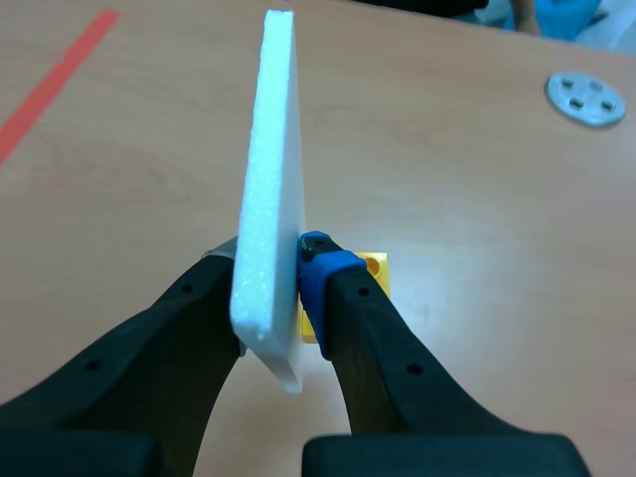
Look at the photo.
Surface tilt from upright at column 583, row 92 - 89 deg
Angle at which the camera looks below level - 59 deg
